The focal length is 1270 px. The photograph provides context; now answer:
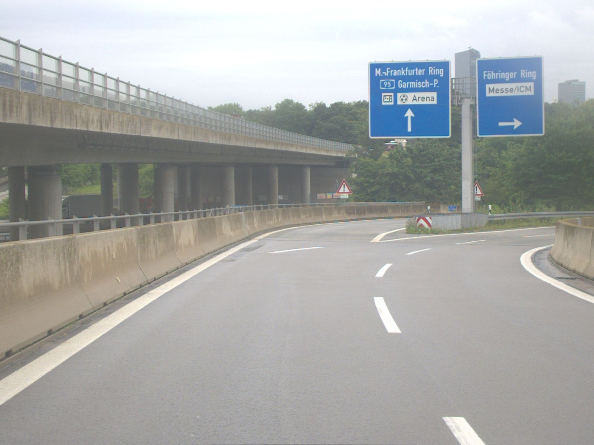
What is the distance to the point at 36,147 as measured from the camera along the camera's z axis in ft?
141

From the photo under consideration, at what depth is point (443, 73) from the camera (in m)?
71.2

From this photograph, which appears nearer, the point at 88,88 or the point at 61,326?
the point at 61,326

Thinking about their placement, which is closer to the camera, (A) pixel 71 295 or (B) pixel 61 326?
(B) pixel 61 326

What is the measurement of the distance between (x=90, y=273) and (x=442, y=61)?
5655 centimetres

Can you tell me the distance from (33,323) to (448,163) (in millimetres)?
59474

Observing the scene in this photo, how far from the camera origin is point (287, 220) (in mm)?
68475

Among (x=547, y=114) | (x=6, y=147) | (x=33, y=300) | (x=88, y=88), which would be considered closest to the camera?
(x=33, y=300)

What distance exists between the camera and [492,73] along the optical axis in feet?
231

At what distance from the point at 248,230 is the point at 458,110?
26242 millimetres

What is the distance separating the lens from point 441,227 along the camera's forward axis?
6323 centimetres

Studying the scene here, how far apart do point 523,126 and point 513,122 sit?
60 cm

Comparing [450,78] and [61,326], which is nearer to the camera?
[61,326]

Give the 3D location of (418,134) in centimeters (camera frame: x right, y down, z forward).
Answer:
(689, -496, 7196)

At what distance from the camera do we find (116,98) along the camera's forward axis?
129 feet

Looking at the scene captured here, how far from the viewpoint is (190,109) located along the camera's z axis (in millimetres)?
57766

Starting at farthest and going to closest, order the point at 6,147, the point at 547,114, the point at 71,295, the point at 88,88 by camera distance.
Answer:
the point at 547,114
the point at 6,147
the point at 88,88
the point at 71,295

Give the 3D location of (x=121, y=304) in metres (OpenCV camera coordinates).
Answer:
(-2.52, 1.17, 18.27)

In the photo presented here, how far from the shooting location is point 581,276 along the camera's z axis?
28.0m

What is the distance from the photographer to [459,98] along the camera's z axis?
2797 inches

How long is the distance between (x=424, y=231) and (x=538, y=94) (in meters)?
12.3

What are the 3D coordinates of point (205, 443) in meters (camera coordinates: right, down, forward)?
(-0.57, 1.38, 7.97)

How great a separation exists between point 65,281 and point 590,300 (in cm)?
952
